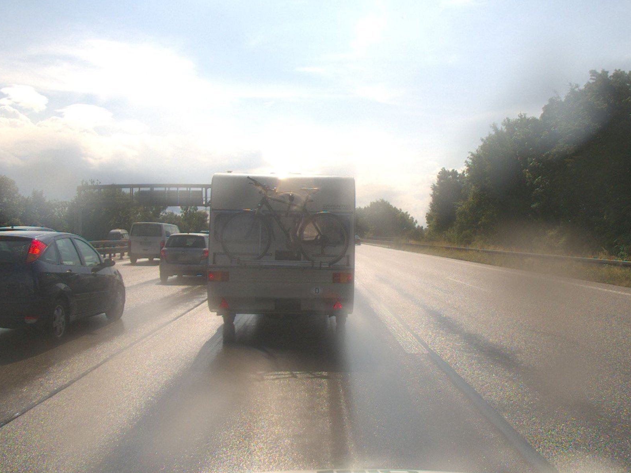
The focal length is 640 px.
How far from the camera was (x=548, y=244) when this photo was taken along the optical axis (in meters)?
35.6

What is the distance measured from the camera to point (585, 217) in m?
32.9

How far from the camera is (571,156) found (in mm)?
32748

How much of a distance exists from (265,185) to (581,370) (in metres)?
4.56

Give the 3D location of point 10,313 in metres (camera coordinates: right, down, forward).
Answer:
(-3.69, 0.89, 7.86)

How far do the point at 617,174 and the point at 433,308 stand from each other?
1810cm

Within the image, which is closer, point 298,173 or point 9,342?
point 9,342

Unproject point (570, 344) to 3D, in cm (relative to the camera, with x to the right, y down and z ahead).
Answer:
(363, 146, 901)

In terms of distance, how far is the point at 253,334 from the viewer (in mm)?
9559

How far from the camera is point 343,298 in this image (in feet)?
31.0

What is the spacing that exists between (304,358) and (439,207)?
213 feet

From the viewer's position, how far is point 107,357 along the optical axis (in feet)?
26.3

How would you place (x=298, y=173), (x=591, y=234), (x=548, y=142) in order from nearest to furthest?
(x=298, y=173) → (x=591, y=234) → (x=548, y=142)

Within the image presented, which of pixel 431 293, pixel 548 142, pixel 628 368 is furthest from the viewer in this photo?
pixel 548 142

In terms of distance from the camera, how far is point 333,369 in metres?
9.16

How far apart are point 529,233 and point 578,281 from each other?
18789 mm

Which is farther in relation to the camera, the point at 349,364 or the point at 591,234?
the point at 591,234

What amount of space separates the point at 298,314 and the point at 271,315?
0.43m

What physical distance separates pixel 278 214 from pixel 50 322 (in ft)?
10.7

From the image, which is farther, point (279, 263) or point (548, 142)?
point (548, 142)

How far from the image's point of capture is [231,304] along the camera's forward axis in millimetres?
9223

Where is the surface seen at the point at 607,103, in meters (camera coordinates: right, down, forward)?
(12.96, -5.61, 28.02)

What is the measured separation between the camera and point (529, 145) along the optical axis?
35.9 m
